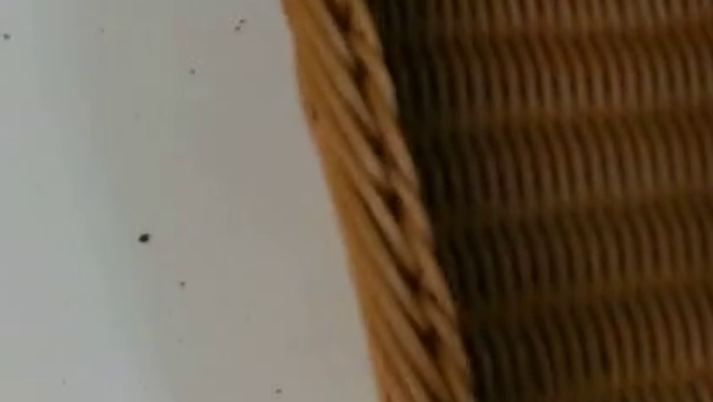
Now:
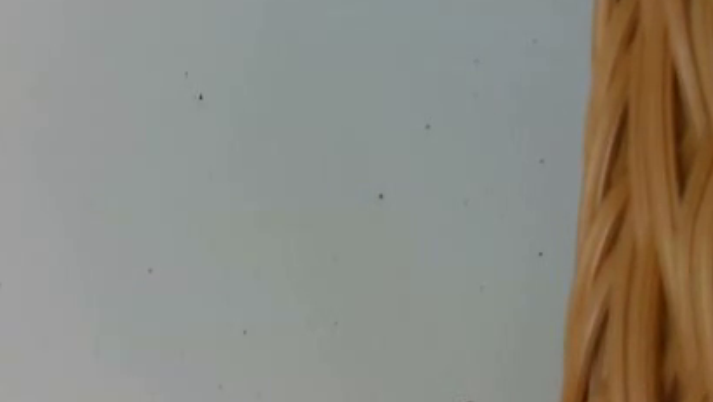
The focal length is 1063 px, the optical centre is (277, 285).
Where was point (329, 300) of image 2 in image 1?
out of view
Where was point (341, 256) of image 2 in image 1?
out of view
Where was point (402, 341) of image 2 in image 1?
[63, 178]
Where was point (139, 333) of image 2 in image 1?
out of view
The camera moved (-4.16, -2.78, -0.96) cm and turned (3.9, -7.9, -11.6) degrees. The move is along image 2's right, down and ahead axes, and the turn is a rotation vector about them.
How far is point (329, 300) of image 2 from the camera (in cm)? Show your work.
In image 1: out of view, so can't triangulate
Depth by eye ~ 26.0 cm
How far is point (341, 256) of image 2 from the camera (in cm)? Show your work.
In image 1: out of view, so can't triangulate
Depth by eye ~ 26.3 cm
